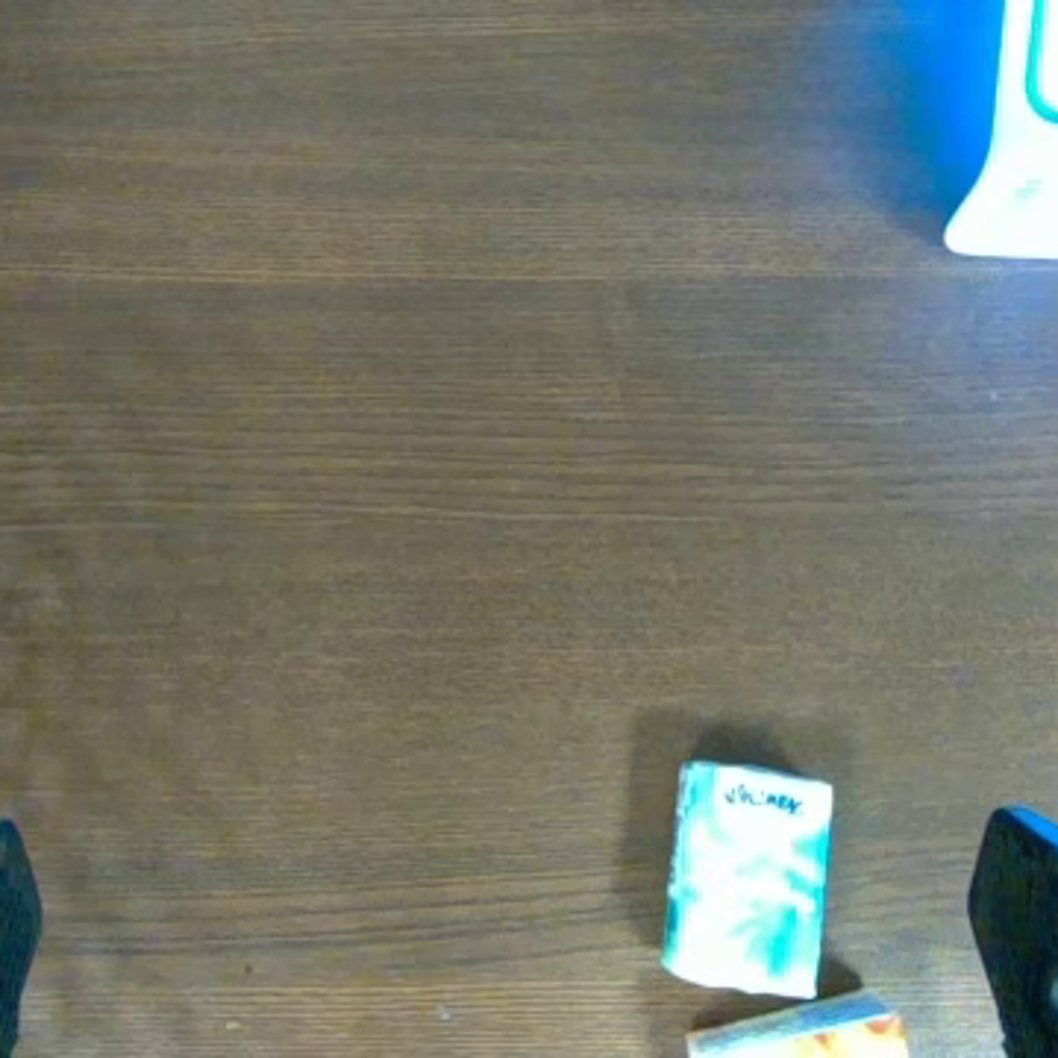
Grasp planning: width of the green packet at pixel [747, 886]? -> The physical width of the green packet at pixel [747, 886] comes out to 5.5 centimetres.
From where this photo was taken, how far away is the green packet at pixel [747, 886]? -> The green packet at pixel [747, 886] sits 34.0 centimetres from the camera.
